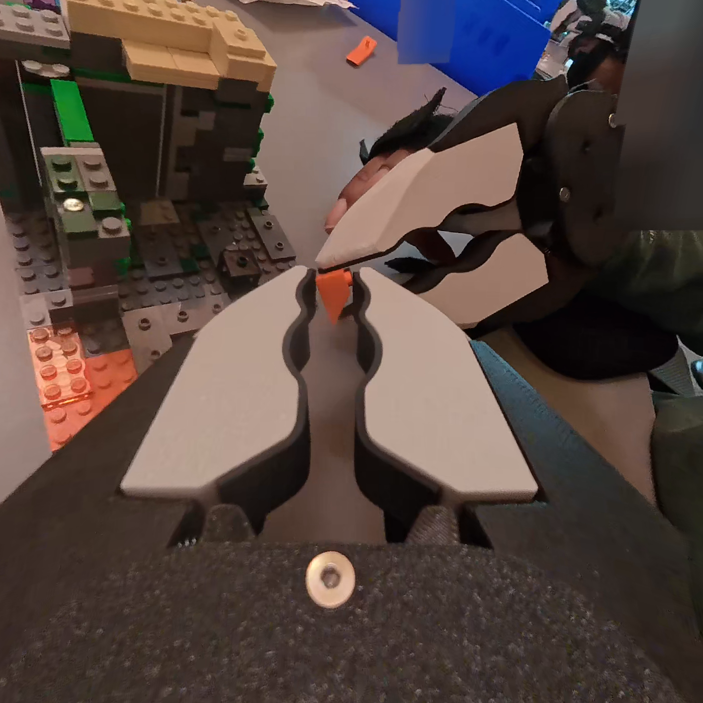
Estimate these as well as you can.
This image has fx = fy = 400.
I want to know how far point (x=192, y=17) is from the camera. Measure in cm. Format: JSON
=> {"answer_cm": 13.8}
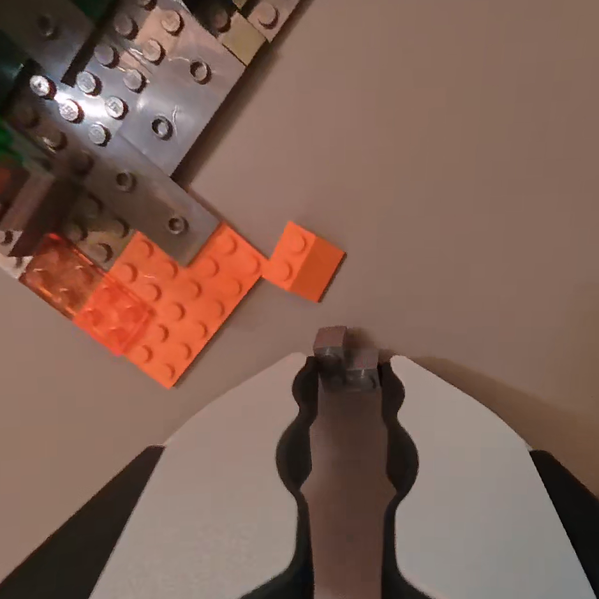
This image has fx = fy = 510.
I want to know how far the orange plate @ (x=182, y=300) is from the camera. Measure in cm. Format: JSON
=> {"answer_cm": 15.1}
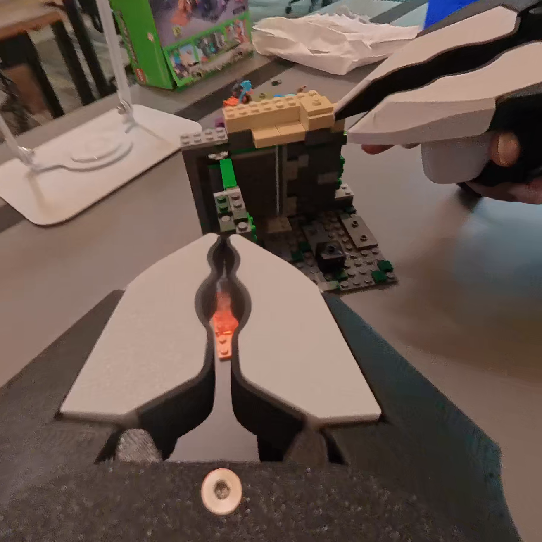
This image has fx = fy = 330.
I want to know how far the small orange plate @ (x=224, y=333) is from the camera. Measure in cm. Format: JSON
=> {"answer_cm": 21.3}
